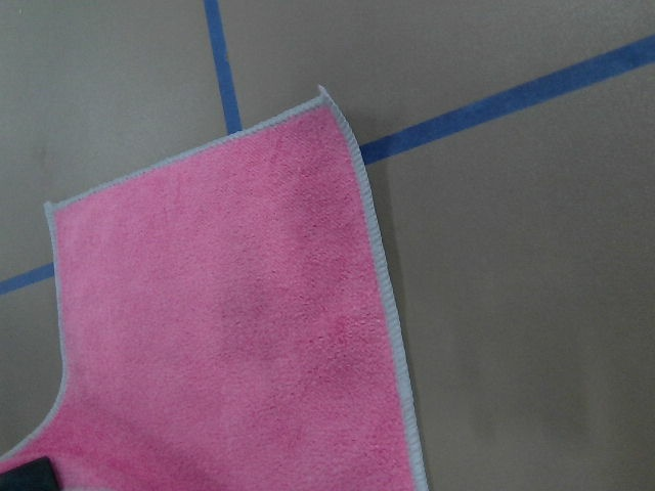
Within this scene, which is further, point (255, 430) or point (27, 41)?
point (27, 41)

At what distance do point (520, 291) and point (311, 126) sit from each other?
12.9 centimetres

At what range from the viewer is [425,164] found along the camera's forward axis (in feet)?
0.72

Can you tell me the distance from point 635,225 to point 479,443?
0.11 m

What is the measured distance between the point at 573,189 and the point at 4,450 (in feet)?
1.38

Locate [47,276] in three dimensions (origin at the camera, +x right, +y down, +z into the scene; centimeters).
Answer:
(-20.4, 2.4, 34.3)

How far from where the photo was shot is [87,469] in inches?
11.90

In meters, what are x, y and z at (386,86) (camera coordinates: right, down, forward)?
(0.029, -0.077, 0.231)

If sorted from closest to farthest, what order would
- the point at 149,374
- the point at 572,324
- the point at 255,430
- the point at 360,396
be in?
the point at 572,324
the point at 360,396
the point at 255,430
the point at 149,374

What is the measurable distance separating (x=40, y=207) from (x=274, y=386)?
240 mm

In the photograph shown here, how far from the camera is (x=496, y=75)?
207mm

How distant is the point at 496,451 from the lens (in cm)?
19.8

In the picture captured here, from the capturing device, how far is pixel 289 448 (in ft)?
0.78

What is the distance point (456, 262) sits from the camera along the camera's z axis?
0.21 metres

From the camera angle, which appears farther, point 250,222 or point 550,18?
point 250,222

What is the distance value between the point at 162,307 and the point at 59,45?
0.23 metres

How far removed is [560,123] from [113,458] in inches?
12.28

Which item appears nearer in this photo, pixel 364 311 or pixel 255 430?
pixel 364 311

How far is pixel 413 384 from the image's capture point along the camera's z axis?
215mm

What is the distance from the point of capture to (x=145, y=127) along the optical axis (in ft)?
1.00

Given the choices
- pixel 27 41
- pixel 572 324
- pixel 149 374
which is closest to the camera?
pixel 572 324

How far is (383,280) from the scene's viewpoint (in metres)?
0.22

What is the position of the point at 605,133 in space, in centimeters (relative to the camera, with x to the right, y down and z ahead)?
(11.0, -4.4, 18.7)
